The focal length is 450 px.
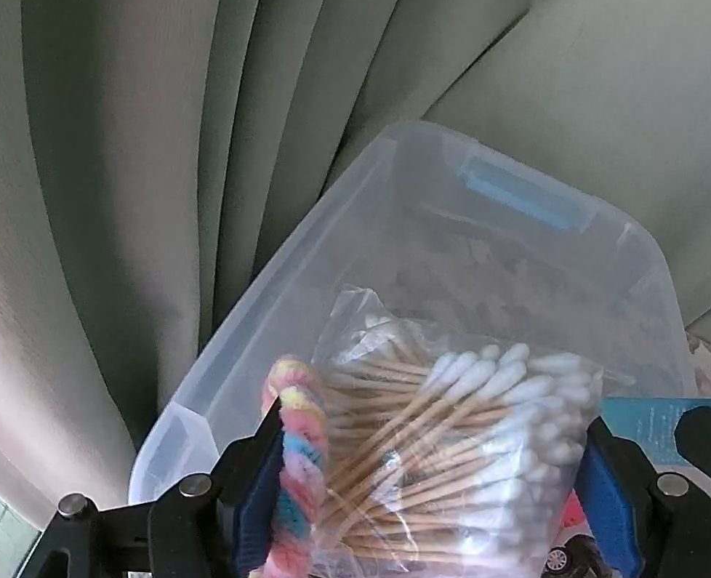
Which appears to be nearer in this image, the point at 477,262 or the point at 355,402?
the point at 355,402

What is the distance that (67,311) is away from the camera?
0.528 feet

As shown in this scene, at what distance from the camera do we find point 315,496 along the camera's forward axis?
90 mm

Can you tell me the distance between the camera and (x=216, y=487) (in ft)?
0.257

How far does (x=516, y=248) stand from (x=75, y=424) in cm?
30.1

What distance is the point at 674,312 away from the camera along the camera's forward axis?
209mm

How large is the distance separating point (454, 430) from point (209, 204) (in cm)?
22.8

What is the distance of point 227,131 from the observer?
0.805 feet

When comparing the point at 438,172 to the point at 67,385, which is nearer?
the point at 67,385

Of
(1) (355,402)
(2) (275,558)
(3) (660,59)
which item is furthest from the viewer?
(3) (660,59)

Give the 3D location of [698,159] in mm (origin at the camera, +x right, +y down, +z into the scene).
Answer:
(297, -116, 298)

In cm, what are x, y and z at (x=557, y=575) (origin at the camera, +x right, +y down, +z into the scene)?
(8.0, 12.4, 14.8)

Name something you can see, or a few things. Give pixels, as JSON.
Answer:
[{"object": "pastel twisted hair band", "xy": [301, 480]}, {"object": "clear plastic container", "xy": [359, 190]}]

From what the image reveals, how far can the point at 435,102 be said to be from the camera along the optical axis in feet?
1.195

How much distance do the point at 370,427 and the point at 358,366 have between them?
1.6 centimetres

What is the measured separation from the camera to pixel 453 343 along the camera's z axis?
0.110 meters

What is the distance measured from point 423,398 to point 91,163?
0.502 feet

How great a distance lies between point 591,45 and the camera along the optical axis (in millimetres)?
262
